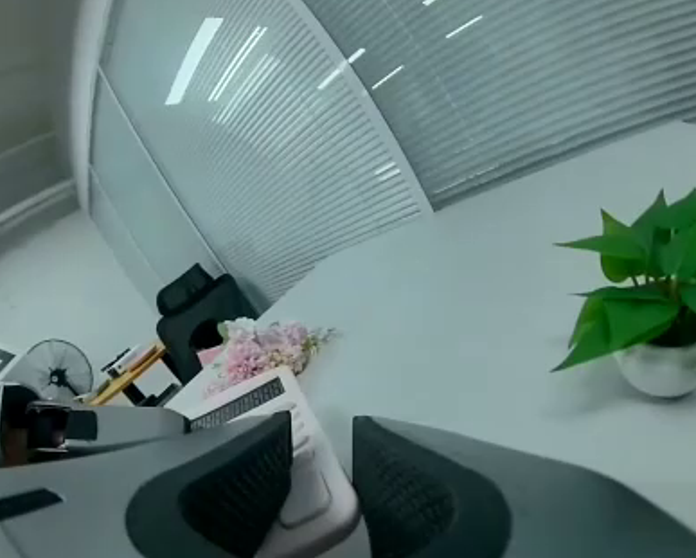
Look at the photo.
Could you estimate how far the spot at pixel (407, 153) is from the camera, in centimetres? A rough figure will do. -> 69 cm
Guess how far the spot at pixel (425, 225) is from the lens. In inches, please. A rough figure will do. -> 25 in
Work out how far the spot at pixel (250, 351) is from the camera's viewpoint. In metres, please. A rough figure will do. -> 0.31 m
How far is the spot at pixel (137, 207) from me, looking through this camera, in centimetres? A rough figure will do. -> 161 cm
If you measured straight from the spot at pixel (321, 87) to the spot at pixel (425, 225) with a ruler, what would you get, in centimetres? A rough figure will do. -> 49 cm
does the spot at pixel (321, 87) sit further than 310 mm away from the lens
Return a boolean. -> true
